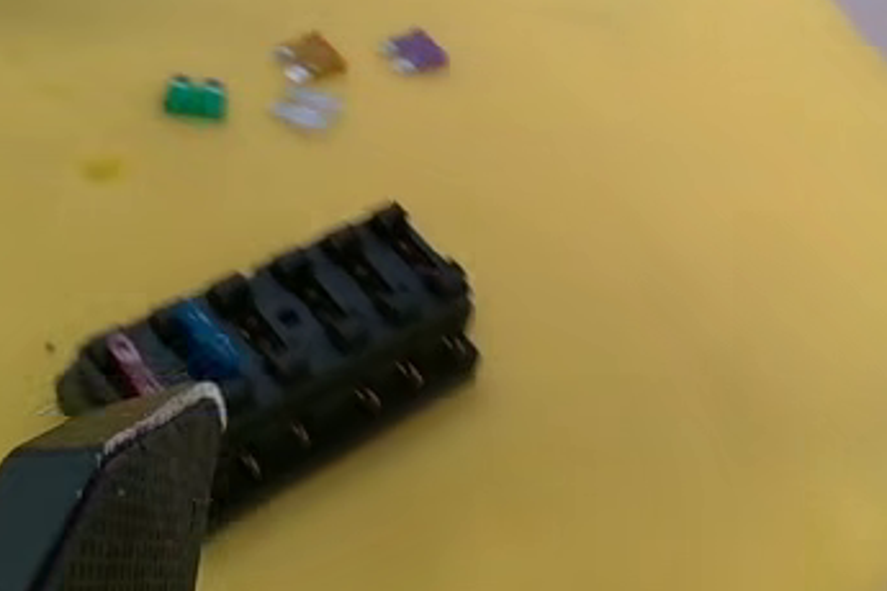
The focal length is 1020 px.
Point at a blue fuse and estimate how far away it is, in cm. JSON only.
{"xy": [209, 348], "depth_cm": 21.1}
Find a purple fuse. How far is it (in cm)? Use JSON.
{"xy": [415, 52], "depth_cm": 34.3}
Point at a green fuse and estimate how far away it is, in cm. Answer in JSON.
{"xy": [204, 101], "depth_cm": 29.8}
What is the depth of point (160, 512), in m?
0.086
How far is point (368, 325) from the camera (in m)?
0.233
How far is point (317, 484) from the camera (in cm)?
23.6
